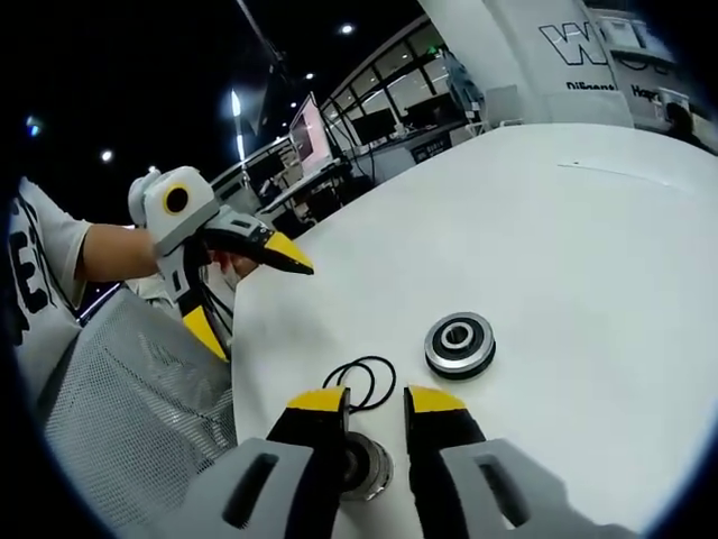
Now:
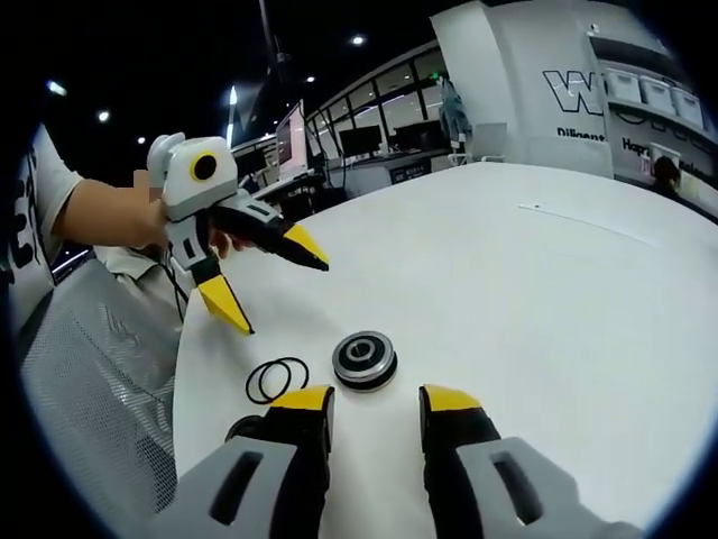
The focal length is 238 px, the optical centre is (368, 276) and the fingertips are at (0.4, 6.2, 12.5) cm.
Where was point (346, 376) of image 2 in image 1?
[441, 367]
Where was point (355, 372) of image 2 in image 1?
[451, 361]
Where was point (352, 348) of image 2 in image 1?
[447, 334]
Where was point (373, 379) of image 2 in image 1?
[474, 367]
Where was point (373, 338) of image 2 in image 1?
[468, 320]
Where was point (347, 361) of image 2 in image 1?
[442, 349]
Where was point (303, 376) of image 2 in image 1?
[389, 374]
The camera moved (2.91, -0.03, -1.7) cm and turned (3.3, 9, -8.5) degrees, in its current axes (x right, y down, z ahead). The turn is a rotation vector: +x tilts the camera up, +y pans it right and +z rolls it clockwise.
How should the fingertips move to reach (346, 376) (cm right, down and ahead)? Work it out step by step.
Same point in image 1: (441, 367)
Lens distortion: too large to triangulate
Depth by eye ≈ 14.1 cm
Right of the camera ≈ -1.4 cm
Down from the camera ≈ 6.3 cm
Offset = (right, down, depth) - fingertips = (-1.4, 6.3, 14.1) - (0.4, 6.2, 12.5) = (-1.8, 0.1, 1.6) cm
Between the fingers? no
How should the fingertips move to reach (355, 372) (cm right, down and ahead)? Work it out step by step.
Same point in image 1: (451, 361)
Lens distortion: too large to triangulate
Depth by eye ≈ 14.0 cm
Right of the camera ≈ -0.8 cm
Down from the camera ≈ 6.0 cm
Offset = (right, down, depth) - fingertips = (-0.8, 6.0, 14.0) - (0.4, 6.2, 12.5) = (-1.2, -0.2, 1.5) cm
Between the fingers? maybe
